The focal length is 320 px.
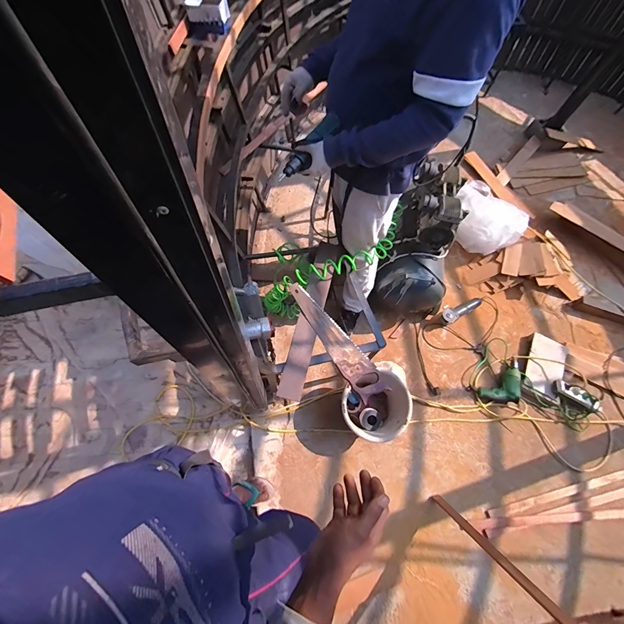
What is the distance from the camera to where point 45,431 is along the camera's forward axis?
130.4 cm

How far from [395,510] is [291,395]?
0.72m

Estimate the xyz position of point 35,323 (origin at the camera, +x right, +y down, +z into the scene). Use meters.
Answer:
(-1.250, 0.052, 1.438)

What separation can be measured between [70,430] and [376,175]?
1527 millimetres

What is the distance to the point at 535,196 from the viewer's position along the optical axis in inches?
76.22

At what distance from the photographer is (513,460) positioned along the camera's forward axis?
1.38m

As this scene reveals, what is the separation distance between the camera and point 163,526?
28.1 cm

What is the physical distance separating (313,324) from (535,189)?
1.83 metres

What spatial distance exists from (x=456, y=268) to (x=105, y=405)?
1850 millimetres

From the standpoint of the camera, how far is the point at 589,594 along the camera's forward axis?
4.002ft

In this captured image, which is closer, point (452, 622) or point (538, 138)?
point (452, 622)

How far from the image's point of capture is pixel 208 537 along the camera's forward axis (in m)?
0.34

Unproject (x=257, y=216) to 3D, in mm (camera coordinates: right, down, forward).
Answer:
(-297, -519, 1738)

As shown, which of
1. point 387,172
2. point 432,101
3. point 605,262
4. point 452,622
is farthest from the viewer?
point 605,262

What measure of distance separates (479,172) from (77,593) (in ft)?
7.90

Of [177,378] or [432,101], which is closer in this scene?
[432,101]

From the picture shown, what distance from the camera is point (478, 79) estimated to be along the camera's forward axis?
24.69 inches

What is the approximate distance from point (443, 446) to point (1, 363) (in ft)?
6.36

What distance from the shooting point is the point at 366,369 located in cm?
102.9

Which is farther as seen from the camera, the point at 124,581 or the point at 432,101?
the point at 432,101

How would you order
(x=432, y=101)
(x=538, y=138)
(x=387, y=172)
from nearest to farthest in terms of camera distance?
(x=432, y=101)
(x=387, y=172)
(x=538, y=138)

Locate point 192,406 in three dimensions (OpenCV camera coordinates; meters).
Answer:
(-0.520, 0.411, 1.383)

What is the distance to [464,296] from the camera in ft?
5.42
